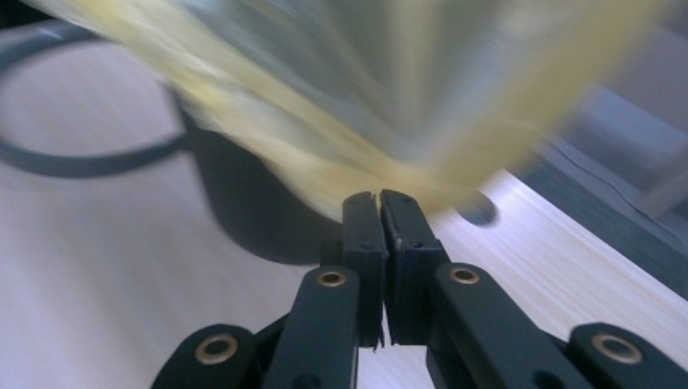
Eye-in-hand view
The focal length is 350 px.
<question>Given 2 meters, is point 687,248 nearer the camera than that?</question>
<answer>yes</answer>
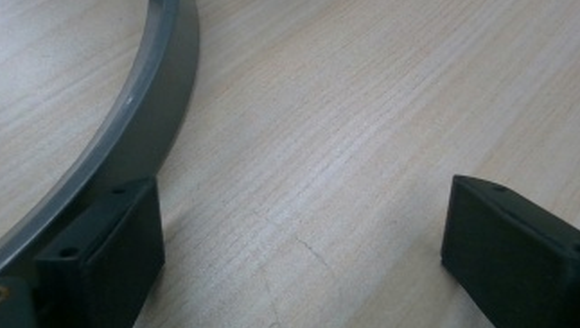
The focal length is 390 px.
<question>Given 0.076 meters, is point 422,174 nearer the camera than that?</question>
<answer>no</answer>
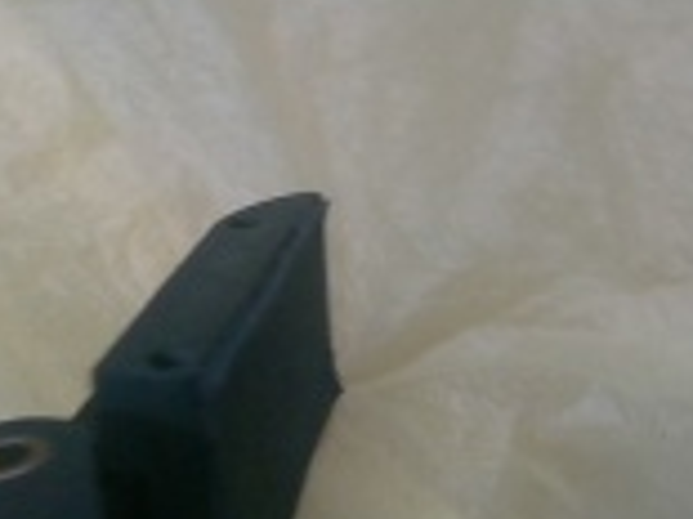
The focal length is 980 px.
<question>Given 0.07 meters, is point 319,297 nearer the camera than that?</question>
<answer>no</answer>
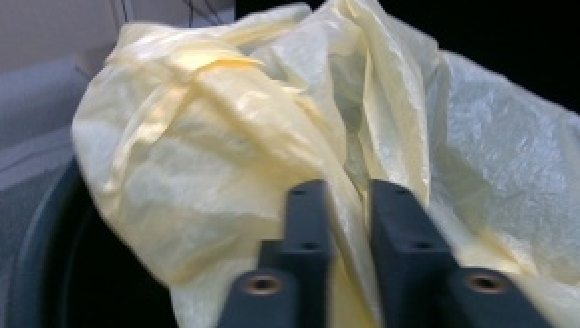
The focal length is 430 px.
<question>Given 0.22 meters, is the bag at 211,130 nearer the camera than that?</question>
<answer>yes</answer>
